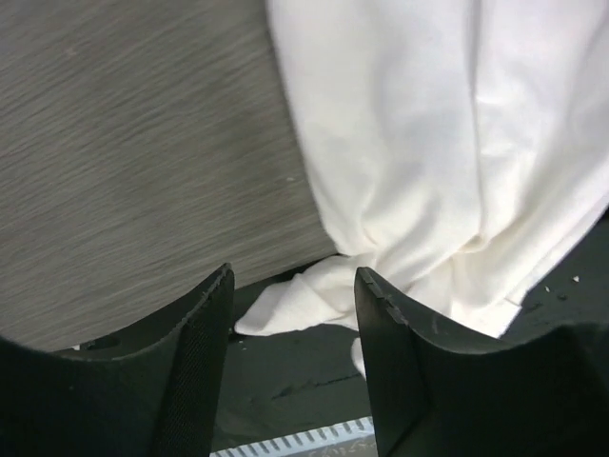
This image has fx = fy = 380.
The white cloth seen at <451, 119> sits 12.0 centimeters from the gripper's fingertips.
